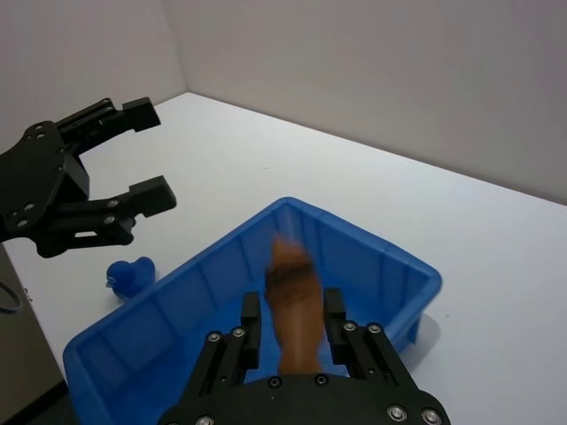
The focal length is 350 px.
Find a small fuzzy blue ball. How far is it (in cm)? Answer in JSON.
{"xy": [131, 277], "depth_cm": 36.9}
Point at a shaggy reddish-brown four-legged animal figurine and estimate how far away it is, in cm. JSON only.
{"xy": [292, 293], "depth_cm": 16.8}
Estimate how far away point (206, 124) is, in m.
0.72
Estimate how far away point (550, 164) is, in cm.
39.1
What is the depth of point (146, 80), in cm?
83.2
